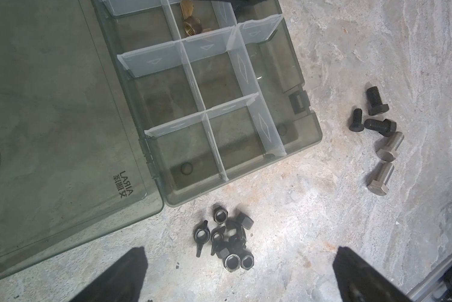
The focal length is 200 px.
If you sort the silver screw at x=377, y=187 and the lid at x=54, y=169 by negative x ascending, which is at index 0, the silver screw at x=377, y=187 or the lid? the silver screw
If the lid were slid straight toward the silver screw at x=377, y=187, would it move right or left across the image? right
